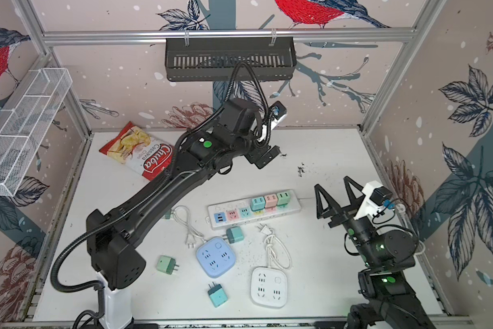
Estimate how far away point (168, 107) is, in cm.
121.2
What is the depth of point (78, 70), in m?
1.072
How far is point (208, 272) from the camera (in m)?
0.848
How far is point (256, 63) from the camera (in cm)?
107.3
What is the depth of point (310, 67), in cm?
105.9
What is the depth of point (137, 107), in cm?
120.0
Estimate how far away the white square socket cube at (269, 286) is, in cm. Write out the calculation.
Real size: about 10.3 cm
Opposite edges: (250, 286), (288, 286)
Size in the image = 288 - 250 = 38 px
Focal length: about 290 px
Depth = focal length * real size / size in the image = 290 * 10.3 / 38 = 78.6 cm
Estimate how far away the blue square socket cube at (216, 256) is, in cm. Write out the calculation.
Real size: about 11.0 cm
Opposite edges: (207, 239), (225, 273)
Size in the image = sqrt((225 - 207)^2 + (273 - 239)^2) = 38 px
Depth = focal length * real size / size in the image = 290 * 11.0 / 38 = 83.9 cm
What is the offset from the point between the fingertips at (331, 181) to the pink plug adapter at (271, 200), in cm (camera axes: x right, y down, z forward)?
-10.6, 7.9, 20.9
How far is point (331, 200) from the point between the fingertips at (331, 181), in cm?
8.2
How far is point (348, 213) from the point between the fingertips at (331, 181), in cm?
10.4
